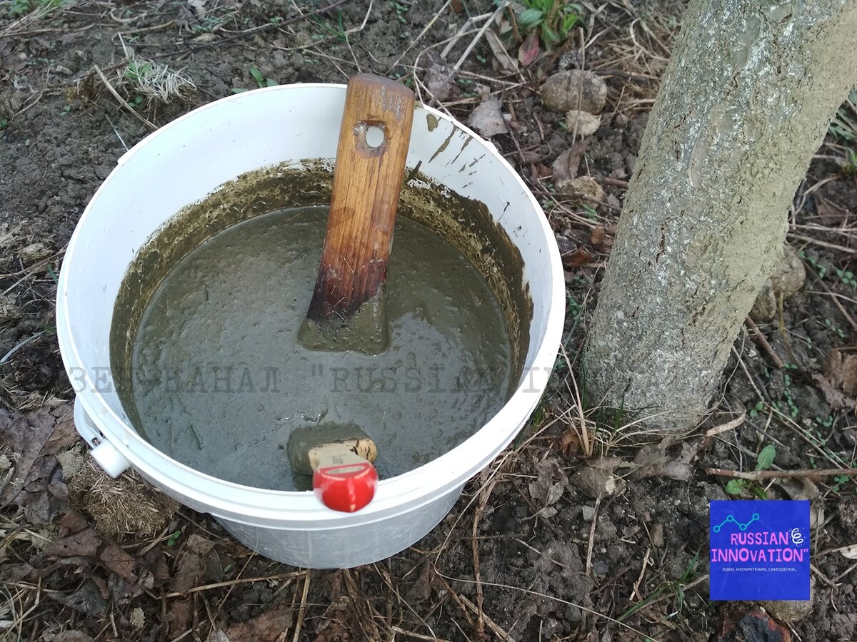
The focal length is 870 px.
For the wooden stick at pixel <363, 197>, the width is 4.0 centimetres.
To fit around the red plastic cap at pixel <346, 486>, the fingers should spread 3.0 centimetres.
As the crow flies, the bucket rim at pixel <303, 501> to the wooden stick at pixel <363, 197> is 21.0 centimetres.
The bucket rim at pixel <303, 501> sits 42.4 centimetres from the camera.
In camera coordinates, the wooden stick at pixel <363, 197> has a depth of 55.2 centimetres.
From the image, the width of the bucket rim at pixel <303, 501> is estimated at 23.3 centimetres.
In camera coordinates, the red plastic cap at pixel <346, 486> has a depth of 41.1 centimetres.
